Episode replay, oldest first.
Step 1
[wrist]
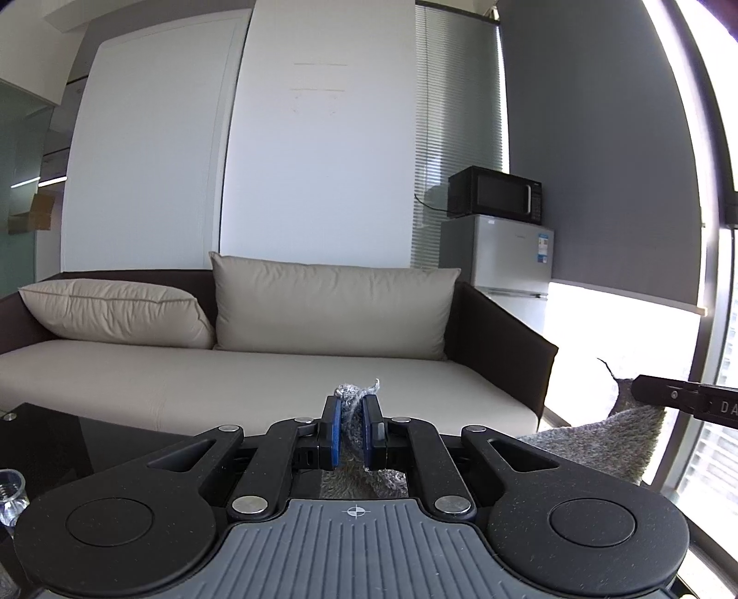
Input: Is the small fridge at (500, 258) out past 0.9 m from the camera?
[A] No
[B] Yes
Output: [B] Yes
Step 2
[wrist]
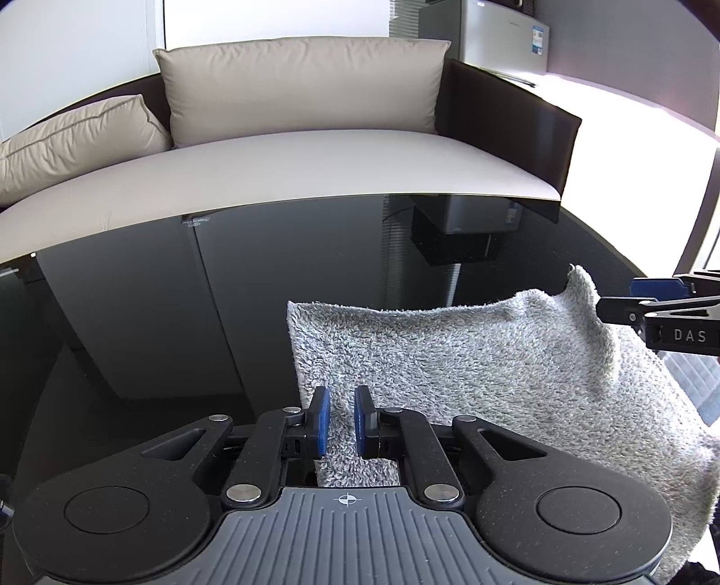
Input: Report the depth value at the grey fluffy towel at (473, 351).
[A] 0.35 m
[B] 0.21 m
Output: [B] 0.21 m
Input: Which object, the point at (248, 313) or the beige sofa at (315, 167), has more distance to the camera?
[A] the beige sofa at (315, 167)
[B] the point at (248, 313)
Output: [A] the beige sofa at (315, 167)
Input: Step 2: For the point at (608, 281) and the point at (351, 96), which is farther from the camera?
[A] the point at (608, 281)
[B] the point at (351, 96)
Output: [B] the point at (351, 96)
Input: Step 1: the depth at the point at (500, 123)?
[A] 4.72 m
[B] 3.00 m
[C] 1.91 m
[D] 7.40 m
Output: [C] 1.91 m
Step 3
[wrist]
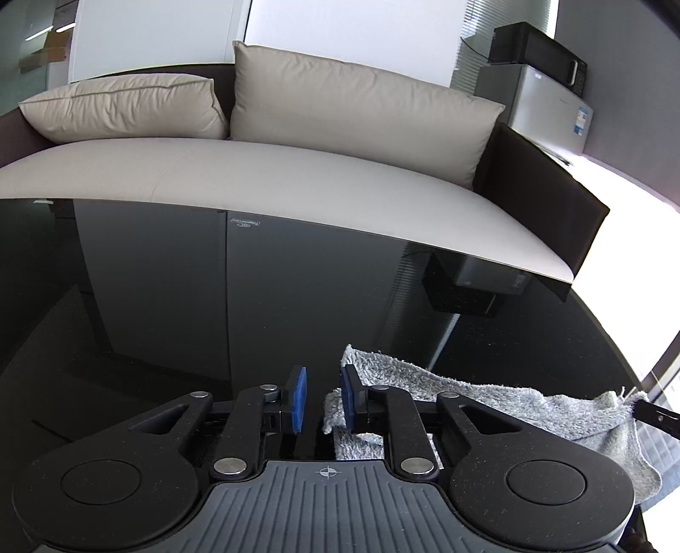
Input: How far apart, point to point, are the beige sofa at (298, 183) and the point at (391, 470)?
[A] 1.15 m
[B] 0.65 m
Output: [B] 0.65 m
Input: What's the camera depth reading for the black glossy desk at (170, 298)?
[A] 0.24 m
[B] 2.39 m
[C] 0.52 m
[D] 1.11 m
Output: [A] 0.24 m
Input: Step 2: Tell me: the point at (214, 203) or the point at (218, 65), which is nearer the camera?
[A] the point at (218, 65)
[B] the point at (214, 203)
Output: [B] the point at (214, 203)
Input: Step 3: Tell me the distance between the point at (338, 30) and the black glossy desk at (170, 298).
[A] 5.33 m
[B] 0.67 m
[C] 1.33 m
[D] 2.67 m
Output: [C] 1.33 m
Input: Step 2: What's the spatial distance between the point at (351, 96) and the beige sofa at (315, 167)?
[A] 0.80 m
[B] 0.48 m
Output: [B] 0.48 m
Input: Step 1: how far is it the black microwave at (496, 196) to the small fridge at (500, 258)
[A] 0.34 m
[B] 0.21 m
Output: [A] 0.34 m
